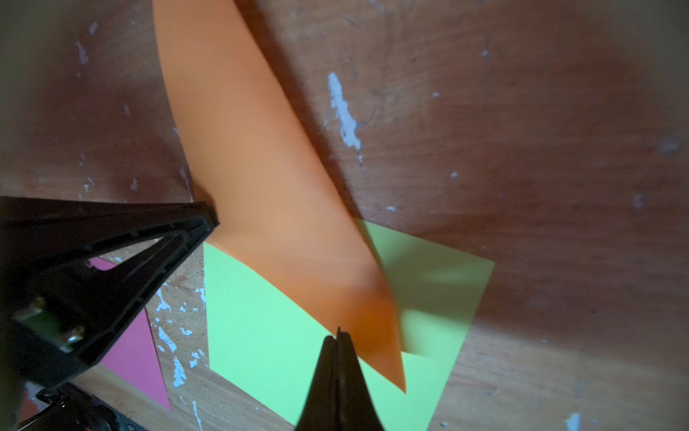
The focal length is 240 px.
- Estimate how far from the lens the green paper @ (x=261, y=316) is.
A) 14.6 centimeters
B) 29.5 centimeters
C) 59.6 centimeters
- A
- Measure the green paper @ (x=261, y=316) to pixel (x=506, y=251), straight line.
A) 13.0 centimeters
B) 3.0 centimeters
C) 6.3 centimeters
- A
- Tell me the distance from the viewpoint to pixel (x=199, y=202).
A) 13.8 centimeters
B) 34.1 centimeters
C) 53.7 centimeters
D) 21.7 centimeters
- A
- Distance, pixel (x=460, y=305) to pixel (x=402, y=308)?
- 2.4 centimeters
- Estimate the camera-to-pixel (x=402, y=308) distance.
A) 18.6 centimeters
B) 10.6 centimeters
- B
